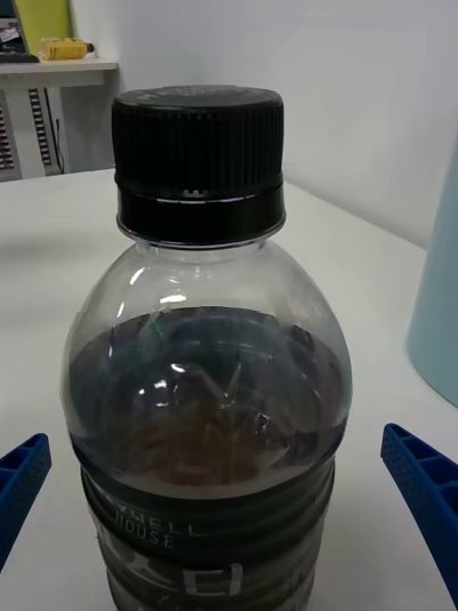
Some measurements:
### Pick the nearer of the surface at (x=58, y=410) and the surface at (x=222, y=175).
Going with the surface at (x=222, y=175).

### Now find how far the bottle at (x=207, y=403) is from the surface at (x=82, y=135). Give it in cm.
I get 227.0 cm.

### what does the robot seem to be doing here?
it looks like the gripper is lining up to grab the bottle in front of it.

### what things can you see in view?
a capped drink bottle, blue gripper fingers, a light blue object, white tables, a yellow item in the back

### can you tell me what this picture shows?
a clear plastic bottle of dark liquid with a black cap stands on a white table, with blue gripper fingers on either side.

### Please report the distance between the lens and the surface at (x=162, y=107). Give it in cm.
About 7.0 cm.

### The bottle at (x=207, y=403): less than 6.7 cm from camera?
No

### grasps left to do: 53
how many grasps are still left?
53 grasps

